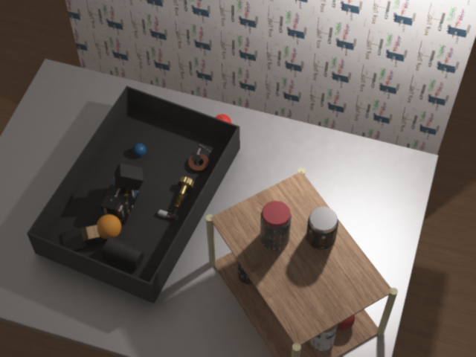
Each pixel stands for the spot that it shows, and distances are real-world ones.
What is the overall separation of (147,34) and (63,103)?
41.8 cm

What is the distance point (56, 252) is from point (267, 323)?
64.2 centimetres

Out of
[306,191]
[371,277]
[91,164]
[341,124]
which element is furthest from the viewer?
[341,124]

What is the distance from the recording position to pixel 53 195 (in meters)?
2.550

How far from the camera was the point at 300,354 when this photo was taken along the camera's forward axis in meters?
2.390

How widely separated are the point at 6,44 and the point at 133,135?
162.5 centimetres

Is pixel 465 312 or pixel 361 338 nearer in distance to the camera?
pixel 361 338

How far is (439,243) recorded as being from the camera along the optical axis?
3534mm

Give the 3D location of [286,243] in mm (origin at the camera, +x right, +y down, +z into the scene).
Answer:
(128, 171, 2274)

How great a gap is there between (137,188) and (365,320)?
77.0 centimetres

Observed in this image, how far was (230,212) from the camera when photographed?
234.9 centimetres

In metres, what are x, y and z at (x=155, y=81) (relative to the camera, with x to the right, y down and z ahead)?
(-0.314, -0.370, 3.298)

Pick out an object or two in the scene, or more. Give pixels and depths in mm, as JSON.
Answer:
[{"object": "box", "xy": [119, 201], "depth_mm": 2582}, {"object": "ball", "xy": [139, 149], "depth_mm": 2736}]

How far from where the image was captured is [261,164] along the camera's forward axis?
9.030 ft

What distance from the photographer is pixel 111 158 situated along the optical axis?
2.766m

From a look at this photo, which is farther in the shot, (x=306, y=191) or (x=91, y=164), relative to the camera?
(x=91, y=164)

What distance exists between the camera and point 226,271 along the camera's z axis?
253.2 cm

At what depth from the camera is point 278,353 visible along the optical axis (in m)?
2.391
